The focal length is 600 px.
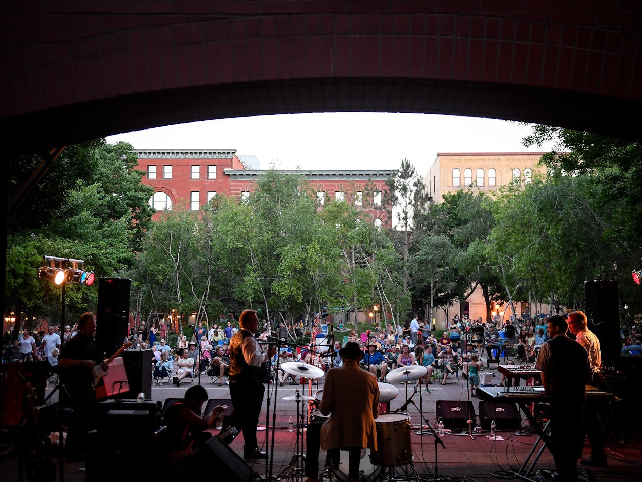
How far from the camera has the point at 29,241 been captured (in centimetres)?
2128

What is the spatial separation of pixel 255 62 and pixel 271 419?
842 centimetres

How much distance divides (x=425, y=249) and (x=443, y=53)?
4173 centimetres

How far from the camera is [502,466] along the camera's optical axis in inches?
295

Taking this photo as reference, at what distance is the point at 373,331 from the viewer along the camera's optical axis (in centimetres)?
3561

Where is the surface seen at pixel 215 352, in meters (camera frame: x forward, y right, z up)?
(20.55, -3.59, -3.82)

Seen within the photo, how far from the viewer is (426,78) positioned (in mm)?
4097

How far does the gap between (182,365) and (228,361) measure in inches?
58.5

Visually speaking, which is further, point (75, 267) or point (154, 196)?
point (154, 196)

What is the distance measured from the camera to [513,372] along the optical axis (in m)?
9.15

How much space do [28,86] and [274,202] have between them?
33.9 metres

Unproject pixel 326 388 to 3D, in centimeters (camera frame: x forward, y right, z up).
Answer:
(573, 5, -141)

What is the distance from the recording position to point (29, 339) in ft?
61.4

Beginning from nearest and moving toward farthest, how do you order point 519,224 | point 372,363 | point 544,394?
1. point 544,394
2. point 372,363
3. point 519,224

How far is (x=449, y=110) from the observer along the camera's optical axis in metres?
4.85

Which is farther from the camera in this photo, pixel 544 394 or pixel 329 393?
pixel 544 394

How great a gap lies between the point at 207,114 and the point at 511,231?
30.3m

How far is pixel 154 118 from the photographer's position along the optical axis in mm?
4923

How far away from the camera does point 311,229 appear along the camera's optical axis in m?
34.2

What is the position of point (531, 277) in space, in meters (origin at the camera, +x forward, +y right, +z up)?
(31.59, 11.18, -1.94)

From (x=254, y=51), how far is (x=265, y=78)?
22cm

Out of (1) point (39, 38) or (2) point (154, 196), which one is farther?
(2) point (154, 196)

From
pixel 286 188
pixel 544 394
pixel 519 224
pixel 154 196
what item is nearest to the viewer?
pixel 544 394
